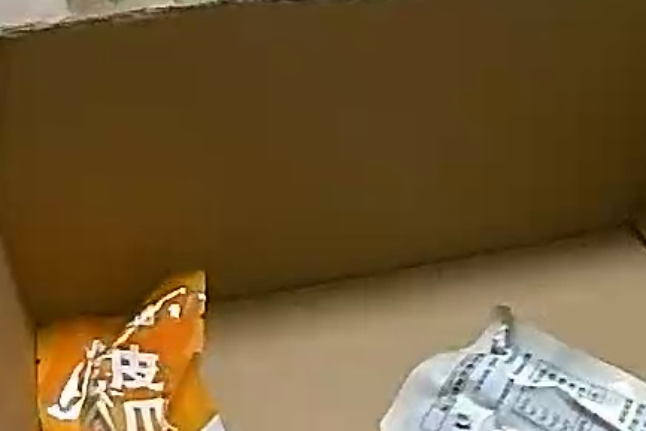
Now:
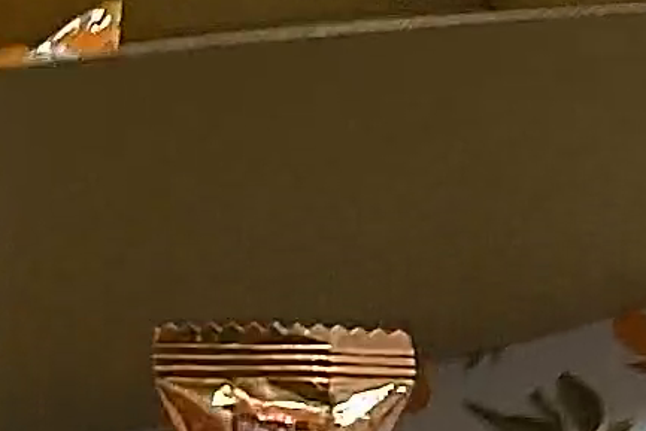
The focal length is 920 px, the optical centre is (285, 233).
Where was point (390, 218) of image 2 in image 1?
out of view
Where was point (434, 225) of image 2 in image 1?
out of view
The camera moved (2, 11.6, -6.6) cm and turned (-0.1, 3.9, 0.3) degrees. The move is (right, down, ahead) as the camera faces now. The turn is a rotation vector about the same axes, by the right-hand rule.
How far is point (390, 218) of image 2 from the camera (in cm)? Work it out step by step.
Match in image 1: out of view, so can't triangulate
Estimated depth ≈ 22.4 cm
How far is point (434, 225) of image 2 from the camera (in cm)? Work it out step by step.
Match in image 1: out of view, so can't triangulate
Estimated depth ≈ 23.2 cm
